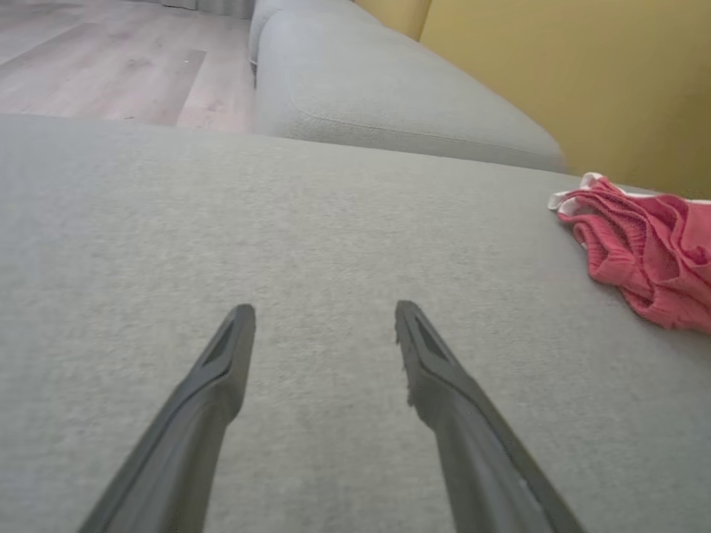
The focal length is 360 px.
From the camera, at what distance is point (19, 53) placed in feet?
4.638

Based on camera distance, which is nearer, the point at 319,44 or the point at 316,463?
the point at 316,463

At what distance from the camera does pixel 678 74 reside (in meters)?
0.607

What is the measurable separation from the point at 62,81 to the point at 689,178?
75.20 inches

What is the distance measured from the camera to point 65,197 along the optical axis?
8.26 inches

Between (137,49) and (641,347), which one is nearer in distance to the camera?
(641,347)

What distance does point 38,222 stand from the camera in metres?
0.188

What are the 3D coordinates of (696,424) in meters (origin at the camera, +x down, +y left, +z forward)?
(0.084, -0.180, 0.193)

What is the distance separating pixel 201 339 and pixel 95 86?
5.403ft

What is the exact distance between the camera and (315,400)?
15.0cm

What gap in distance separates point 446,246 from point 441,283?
0.041 meters

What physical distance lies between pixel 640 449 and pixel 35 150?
0.419 m

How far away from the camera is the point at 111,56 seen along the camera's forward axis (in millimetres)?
1622

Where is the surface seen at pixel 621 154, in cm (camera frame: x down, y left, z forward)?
(-20.3, -48.0, 69.1)

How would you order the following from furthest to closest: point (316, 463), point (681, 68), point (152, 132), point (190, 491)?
point (681, 68) > point (152, 132) > point (316, 463) > point (190, 491)

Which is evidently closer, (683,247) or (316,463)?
(316,463)

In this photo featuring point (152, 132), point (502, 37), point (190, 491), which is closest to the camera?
point (190, 491)

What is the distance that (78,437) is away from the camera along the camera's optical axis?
117 millimetres

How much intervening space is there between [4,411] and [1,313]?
51mm

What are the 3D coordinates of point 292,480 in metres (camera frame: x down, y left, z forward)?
(0.078, 0.023, 0.126)

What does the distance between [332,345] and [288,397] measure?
0.035 meters

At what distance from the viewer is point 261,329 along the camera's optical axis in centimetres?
16.8

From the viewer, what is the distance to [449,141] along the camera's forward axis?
630 millimetres
